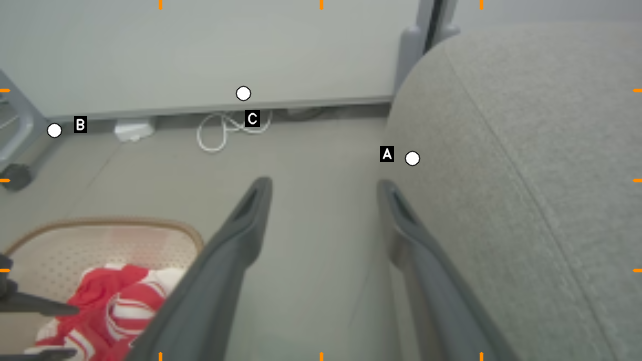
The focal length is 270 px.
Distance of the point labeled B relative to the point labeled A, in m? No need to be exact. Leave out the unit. 1.04
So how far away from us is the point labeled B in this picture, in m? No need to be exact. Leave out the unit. 0.77
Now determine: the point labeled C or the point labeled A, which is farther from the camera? point labeled C
